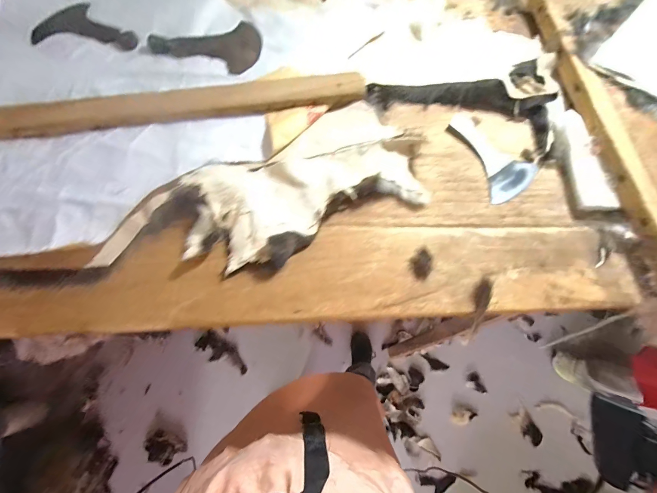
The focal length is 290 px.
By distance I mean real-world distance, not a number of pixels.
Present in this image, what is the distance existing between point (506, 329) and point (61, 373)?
1.674 meters

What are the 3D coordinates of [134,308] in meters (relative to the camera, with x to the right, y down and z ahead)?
(-0.214, 0.069, 0.316)

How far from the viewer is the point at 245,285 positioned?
334mm

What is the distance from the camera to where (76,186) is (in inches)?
13.98

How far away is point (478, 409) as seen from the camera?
1.065m

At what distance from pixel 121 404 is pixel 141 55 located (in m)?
1.153

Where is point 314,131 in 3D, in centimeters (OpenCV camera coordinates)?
(-1.8, -15.6, 38.9)

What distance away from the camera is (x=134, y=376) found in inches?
42.13

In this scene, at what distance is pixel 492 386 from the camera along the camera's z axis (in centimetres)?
109.4

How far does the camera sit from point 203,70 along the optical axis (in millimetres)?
429

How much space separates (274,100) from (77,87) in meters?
0.280

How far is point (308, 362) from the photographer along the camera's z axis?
1.116 meters

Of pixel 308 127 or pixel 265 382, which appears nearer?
pixel 308 127

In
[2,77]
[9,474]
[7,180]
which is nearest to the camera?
[7,180]

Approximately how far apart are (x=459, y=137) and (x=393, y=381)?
96.2 centimetres

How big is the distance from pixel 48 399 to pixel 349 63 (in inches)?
56.14

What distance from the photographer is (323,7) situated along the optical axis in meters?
0.486

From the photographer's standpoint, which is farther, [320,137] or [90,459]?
[90,459]

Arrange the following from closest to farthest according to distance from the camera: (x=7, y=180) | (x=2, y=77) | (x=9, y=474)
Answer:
(x=7, y=180) < (x=2, y=77) < (x=9, y=474)

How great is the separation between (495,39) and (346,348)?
3.409ft

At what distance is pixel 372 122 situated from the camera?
39.9 centimetres

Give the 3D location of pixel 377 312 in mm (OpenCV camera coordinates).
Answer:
(57, 77, 332)

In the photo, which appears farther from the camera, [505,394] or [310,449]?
[505,394]
